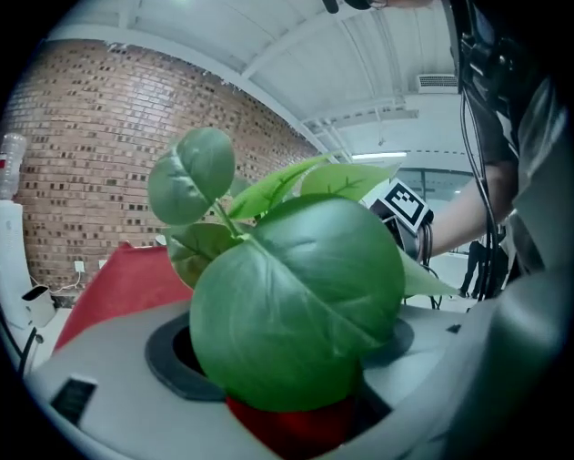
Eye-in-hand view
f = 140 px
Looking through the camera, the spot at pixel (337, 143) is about 300cm away.
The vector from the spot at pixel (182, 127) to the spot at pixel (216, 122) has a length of 43cm.
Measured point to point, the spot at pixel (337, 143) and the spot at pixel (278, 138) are 179cm apart.
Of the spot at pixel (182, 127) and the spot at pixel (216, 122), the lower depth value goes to the spot at pixel (182, 127).
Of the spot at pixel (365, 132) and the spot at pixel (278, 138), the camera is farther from the spot at pixel (365, 132).
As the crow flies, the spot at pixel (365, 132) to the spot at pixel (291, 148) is 203cm.
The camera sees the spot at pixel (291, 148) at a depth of 237cm.
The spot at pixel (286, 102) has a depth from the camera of 214cm.
